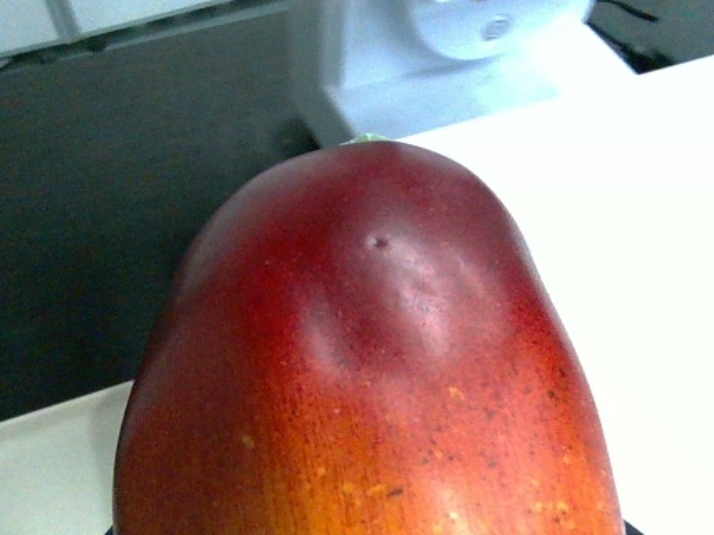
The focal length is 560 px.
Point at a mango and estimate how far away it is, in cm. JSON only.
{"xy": [383, 394], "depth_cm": 6.3}
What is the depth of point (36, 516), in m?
0.258
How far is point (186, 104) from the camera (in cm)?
49.4
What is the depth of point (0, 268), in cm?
39.0
